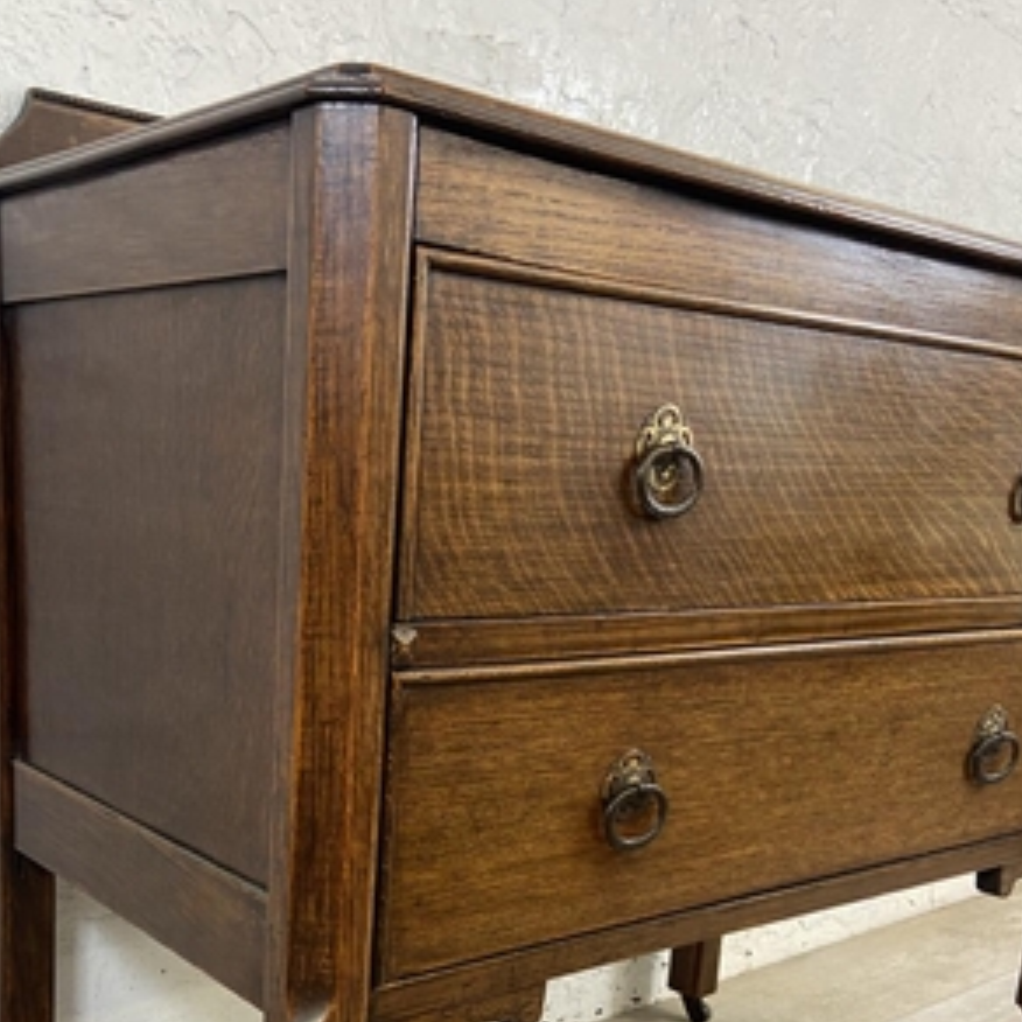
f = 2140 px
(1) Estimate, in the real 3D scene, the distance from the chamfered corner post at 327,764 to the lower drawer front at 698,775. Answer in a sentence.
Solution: The straight-line distance between the chamfered corner post at 327,764 and the lower drawer front at 698,775 is 0.29 meters.
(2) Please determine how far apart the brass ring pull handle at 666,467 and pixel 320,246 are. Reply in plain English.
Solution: Straight-line distance, the brass ring pull handle at 666,467 to pixel 320,246: 0.26 meters.
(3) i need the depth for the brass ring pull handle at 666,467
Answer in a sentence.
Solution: The camera sees the brass ring pull handle at 666,467 at a depth of 1.25 meters.
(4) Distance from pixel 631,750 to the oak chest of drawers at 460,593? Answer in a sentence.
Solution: Taking depth into account, the oak chest of drawers at 460,593 and pixel 631,750 are 0.18 meters apart.
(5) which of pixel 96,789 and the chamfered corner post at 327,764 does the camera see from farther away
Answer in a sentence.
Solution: Of pixel 96,789 and the chamfered corner post at 327,764, the more remote from the camera is pixel 96,789.
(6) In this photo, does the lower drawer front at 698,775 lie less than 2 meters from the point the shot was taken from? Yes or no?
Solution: Yes
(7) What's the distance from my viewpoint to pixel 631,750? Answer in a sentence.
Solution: Pixel 631,750 sits 1.30 meters from the camera.
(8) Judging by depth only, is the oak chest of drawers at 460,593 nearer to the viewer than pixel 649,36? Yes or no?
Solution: Yes
